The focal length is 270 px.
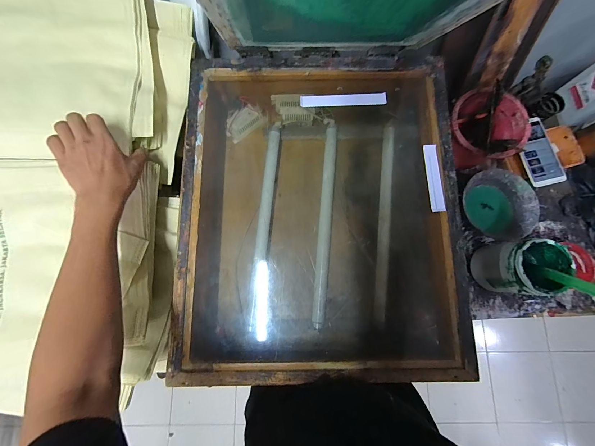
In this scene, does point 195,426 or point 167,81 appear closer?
point 167,81

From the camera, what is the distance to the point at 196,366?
1.426 ft

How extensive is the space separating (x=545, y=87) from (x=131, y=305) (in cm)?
105.9

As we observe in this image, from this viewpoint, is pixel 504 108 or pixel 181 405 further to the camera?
pixel 181 405

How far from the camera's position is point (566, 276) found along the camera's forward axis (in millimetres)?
453

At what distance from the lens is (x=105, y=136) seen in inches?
15.08

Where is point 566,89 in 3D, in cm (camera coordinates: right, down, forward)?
(65.6, -32.5, 64.9)

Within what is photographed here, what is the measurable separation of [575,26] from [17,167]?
1.11 m

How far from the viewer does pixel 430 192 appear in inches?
19.05

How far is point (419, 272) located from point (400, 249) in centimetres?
6.2

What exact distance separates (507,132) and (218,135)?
2.106ft

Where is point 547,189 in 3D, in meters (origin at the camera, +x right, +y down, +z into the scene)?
(0.600, -0.080, 0.639)

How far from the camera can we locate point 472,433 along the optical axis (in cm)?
117.6

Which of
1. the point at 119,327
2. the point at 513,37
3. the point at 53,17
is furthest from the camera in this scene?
the point at 513,37

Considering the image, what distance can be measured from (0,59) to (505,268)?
36.32 inches

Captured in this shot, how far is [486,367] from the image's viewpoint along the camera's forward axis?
129.1cm

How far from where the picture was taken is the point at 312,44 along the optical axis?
18.99 inches

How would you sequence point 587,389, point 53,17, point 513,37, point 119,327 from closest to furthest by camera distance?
point 119,327, point 53,17, point 513,37, point 587,389

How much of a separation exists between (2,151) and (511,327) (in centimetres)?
191.3

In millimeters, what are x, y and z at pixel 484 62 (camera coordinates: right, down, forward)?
(411, -354, 585)

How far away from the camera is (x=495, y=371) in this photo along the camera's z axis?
1.39 meters

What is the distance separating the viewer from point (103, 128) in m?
0.39

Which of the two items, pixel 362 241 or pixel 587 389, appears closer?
pixel 362 241
